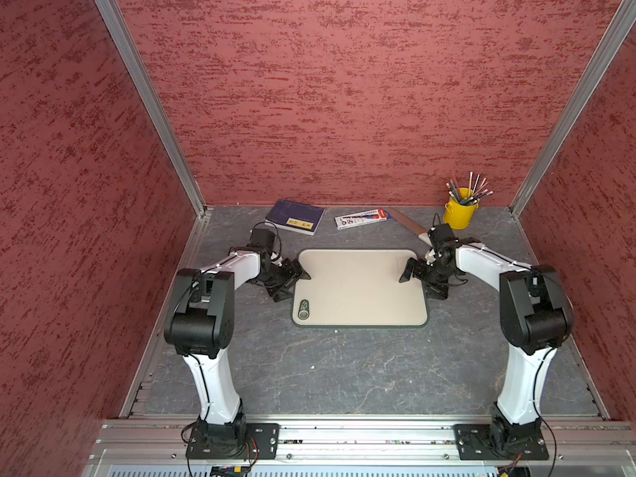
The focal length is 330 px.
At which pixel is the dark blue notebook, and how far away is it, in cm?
(303, 219), 118.3 cm
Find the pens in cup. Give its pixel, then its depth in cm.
(475, 193), 111.3 cm
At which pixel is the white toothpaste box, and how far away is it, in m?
(345, 221), 1.173 m
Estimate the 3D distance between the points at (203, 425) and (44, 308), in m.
0.370
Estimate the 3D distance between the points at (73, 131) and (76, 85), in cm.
9.8
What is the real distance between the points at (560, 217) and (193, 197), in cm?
124.9
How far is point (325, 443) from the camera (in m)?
0.771
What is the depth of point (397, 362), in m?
0.877
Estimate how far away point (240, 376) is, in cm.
85.2
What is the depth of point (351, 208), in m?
1.234
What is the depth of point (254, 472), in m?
0.721
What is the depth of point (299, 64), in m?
0.865
